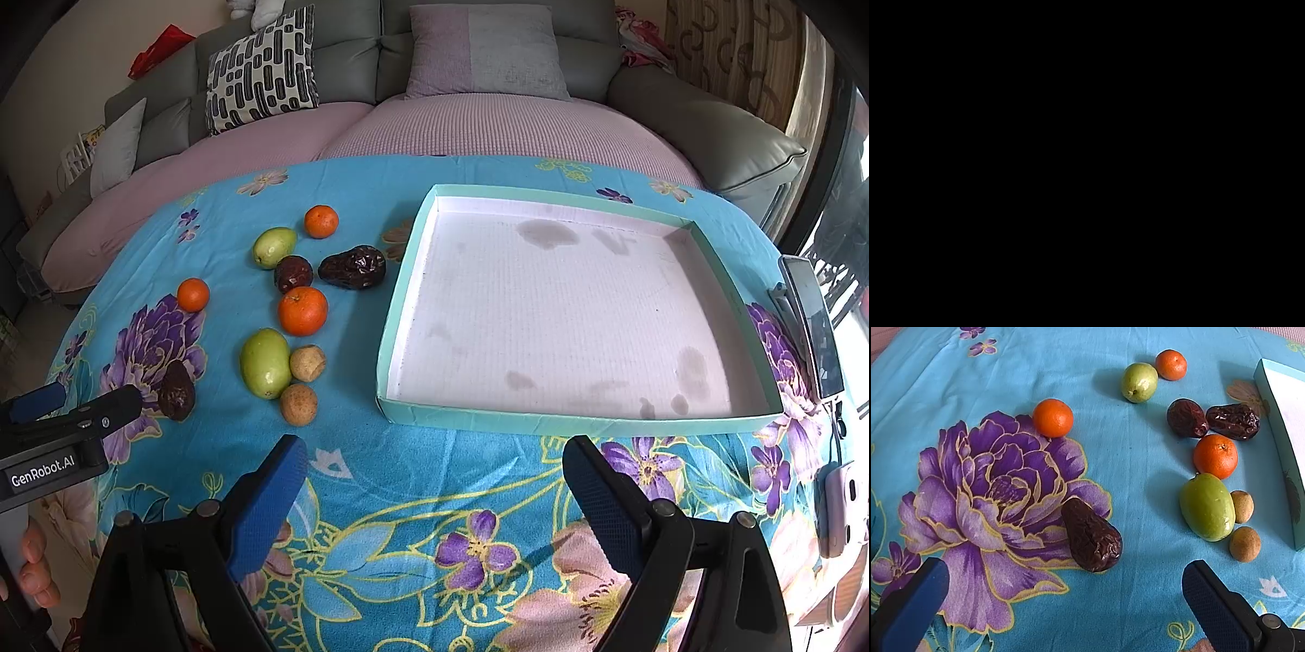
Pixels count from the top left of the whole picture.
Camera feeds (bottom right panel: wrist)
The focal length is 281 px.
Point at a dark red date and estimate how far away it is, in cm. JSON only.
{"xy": [1092, 535], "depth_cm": 17.0}
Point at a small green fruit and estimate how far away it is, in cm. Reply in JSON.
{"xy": [1139, 382], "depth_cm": 24.2}
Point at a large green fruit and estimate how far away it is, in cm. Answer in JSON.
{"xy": [1206, 506], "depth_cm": 17.4}
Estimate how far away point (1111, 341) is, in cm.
31.9
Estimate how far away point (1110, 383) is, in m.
0.279
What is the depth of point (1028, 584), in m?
0.178
